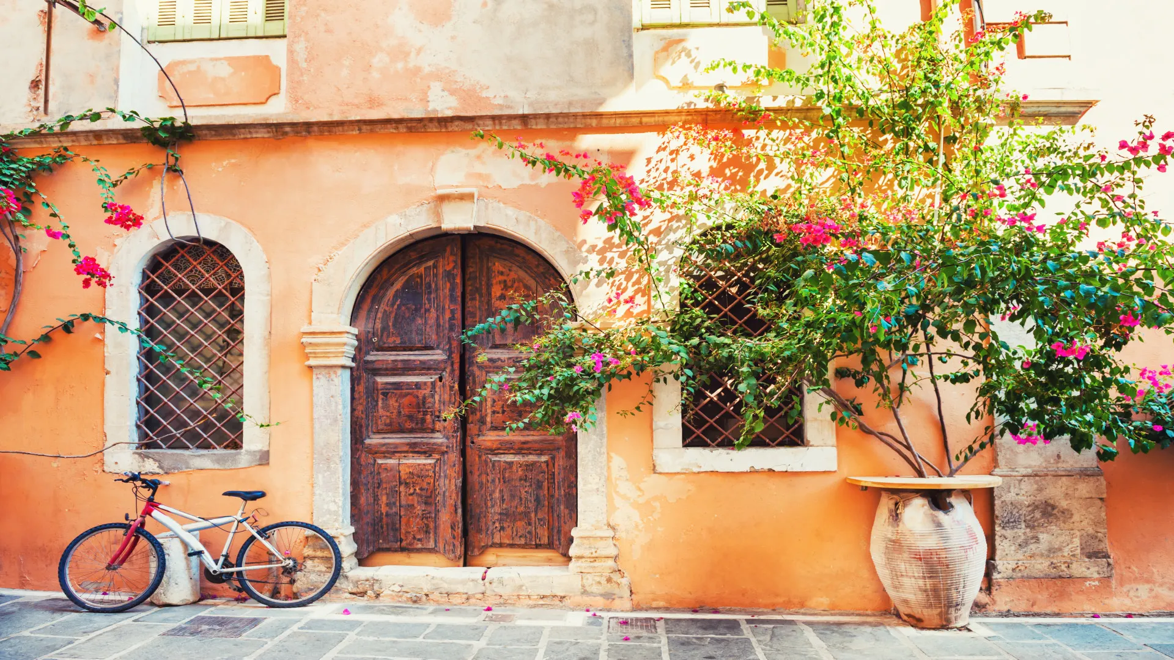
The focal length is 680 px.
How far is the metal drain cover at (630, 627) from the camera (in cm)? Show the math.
Edges: (608, 625), (656, 625)
Actual span ~ 28.2 cm
Apparent span = 656 - 608 = 48 px
Depth = focal length * actual span / apparent span = 680 * 28.2 / 48 = 399.5 cm
